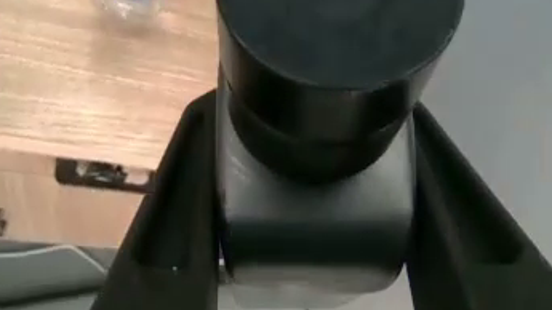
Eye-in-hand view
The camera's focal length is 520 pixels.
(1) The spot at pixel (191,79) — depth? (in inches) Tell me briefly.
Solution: Approximately 18.1 inches.
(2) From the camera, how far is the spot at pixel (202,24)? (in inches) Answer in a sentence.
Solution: The depth is 19.0 inches.
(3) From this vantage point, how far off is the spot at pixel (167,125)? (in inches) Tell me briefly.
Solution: Roughly 17.3 inches.
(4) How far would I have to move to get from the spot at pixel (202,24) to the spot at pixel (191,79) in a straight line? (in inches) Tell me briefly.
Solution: Roughly 2.3 inches in a straight line.
